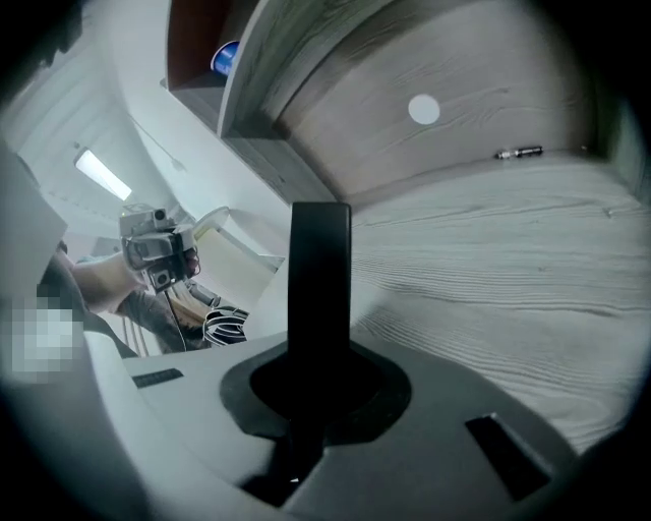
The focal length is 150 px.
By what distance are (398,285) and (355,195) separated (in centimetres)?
31.5

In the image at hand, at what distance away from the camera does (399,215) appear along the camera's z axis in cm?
24.2

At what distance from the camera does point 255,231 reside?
144.8cm

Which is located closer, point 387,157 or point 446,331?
point 446,331

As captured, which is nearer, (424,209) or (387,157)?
(424,209)

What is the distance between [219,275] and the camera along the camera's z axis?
703 millimetres

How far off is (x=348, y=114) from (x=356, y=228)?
0.768 feet

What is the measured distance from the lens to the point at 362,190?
39.5 centimetres

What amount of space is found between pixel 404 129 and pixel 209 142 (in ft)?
2.706

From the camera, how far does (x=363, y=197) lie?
369 mm

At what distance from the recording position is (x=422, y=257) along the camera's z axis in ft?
0.547

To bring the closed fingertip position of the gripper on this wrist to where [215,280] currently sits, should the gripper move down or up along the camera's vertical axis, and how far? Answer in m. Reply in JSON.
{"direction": "down", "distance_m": 0.070}

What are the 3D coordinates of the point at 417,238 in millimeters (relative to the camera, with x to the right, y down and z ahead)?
(127, -24, 189)

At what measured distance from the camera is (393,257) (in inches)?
7.79

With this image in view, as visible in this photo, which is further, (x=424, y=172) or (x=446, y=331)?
(x=424, y=172)

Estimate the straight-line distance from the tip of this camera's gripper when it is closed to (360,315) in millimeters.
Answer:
88

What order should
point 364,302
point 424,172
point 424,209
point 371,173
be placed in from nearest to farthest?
point 364,302 → point 424,209 → point 424,172 → point 371,173

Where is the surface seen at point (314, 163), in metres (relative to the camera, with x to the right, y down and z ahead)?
(-0.026, -0.260, 0.390)

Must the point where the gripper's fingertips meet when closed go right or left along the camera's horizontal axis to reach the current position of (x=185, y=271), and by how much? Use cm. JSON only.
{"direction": "left", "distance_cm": 21.3}

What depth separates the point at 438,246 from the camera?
0.521ft

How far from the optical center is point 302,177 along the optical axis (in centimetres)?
40.1

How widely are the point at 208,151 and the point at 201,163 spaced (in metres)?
0.228

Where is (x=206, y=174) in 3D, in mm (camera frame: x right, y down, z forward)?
(-818, -573, 846)

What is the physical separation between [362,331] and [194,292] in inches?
129.29

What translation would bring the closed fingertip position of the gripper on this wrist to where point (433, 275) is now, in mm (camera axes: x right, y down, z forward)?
(125, -33, 38)

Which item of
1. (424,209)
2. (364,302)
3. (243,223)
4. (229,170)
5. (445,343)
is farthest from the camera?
(243,223)

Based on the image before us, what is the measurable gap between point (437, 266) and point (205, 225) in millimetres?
917
